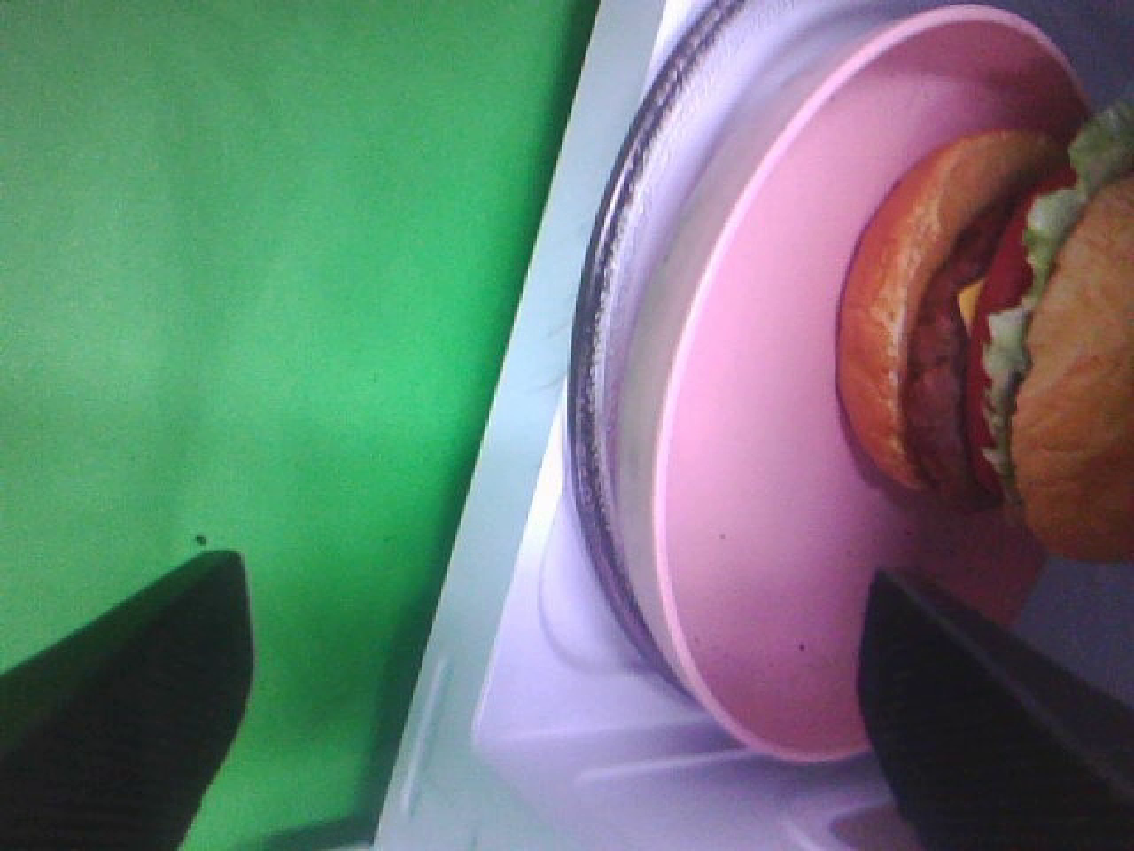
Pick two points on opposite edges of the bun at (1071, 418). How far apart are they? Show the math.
True size ~ 7.7 cm
Edge pixels: (1071, 234), (1071, 557)
Apparent size = 557 - 234 = 323 px
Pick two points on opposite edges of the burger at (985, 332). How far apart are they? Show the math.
True size ~ 9.9 cm
Edge pixels: (985, 132), (985, 509)
Apparent size = 509 - 132 = 377 px
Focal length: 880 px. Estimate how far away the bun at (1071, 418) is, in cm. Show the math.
Distance = focal length * true size / apparent size = 880 * 7.7 / 323 = 21.0 cm
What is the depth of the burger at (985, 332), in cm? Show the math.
Distance = focal length * true size / apparent size = 880 * 9.9 / 377 = 23.1 cm
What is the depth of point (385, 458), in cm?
22.9
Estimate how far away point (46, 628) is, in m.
0.18
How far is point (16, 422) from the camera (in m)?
0.17
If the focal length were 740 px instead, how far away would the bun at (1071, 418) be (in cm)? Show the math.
Distance = focal length * true size / apparent size = 740 * 7.7 / 323 = 17.6 cm
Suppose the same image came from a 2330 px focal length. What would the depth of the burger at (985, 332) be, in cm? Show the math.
Distance = focal length * true size / apparent size = 2330 * 9.9 / 377 = 61.2 cm
